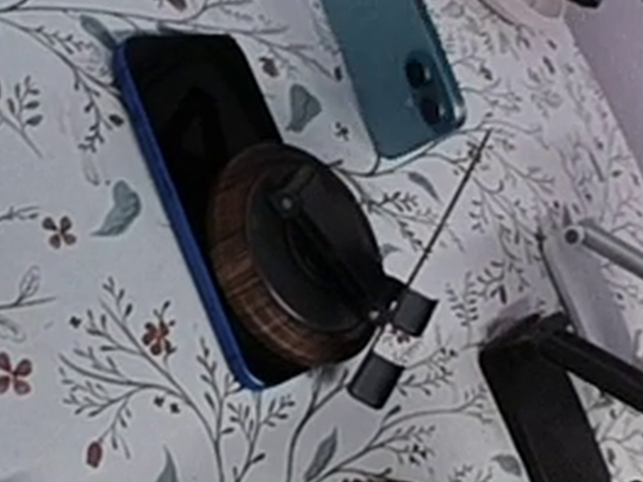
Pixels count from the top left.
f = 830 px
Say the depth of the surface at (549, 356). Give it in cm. 41.6 centimetres.
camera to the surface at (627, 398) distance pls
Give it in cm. 39.7 centimetres.
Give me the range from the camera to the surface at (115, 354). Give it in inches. 10.5 inches.
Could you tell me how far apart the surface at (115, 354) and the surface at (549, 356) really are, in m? 0.239 metres.
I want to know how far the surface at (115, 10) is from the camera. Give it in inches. 12.9 inches.
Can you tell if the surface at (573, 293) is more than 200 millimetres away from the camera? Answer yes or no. Yes.
